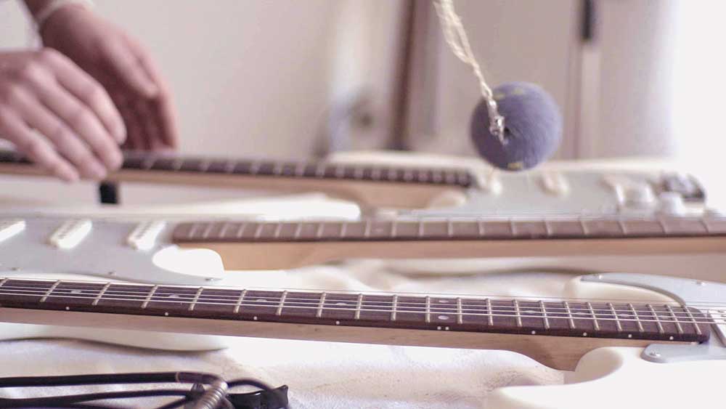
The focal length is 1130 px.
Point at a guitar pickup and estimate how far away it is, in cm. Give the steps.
Position in the image: (70, 234)
Opposite edges: (51, 244), (91, 223)
Size in pixels = √((91 − 51)² + (244 − 223)²) = 45 px
Real size ≈ 3.7 cm
Distance = focal length × real size / size in pixels = 1130 × 3.7 / 45 = 92.9 cm
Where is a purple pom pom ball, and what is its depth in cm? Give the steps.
Position in the image: (519, 127)
Opposite edges: (484, 158), (551, 97)
Size in pixels = √((551 − 484)² + (158 − 97)²) = 91 px
Real size ≈ 6.7 cm
Distance = focal length × real size / size in pixels = 1130 × 6.7 / 91 = 83.2 cm
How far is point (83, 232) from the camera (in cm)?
92.9
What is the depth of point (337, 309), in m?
0.785
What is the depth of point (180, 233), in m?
0.941
